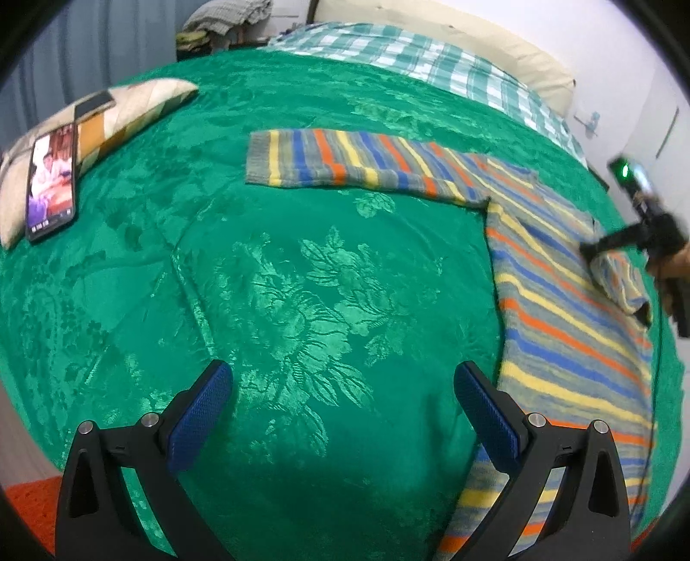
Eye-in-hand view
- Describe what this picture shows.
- A striped long-sleeved garment is spread out on a bed with a shiny green floral cover, with a phone and pillows nearby, a gripper's two jaws in the foreground and another gripping device held at the right.
- Who's farther from the camera here, the spot at column 224, row 149 or the spot at column 447, row 114? Answer in a sentence.
- The spot at column 447, row 114, it's more distant.
- How much farther from the camera is the striped sweater located at column 561, row 311 than the spot at column 308, row 345? Answer in a sentence.
- My estimate is 4.5 centimeters.
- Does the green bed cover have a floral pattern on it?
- Yes, it does
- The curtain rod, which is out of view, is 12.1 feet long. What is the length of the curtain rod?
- The curtain rod is 12.1 feet long.
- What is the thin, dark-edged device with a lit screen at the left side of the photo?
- A smartphone
- Please report the distance between the lens and the spot at column 211, row 357. Tell me briefly.
- Maybe 12.3 centimeters.
